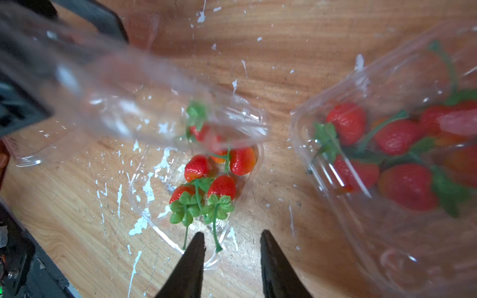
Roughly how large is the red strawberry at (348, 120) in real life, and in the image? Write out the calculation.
Physical span ≈ 2.7 cm
Endpoints: (338, 105), (359, 138)
Span in the image = √((359 − 338)² + (138 − 105)²) = 39 px
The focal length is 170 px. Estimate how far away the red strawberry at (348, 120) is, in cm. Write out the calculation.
Depth = focal length × physical span ÷ span in the image = 170 × 2.7 ÷ 39 = 11.8 cm
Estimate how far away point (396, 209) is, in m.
0.106
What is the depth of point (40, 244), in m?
0.256
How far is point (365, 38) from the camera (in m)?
0.127
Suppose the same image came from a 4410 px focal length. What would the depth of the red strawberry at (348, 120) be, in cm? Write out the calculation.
Depth = focal length × physical span ÷ span in the image = 4410 × 2.7 ÷ 39 = 305.3 cm
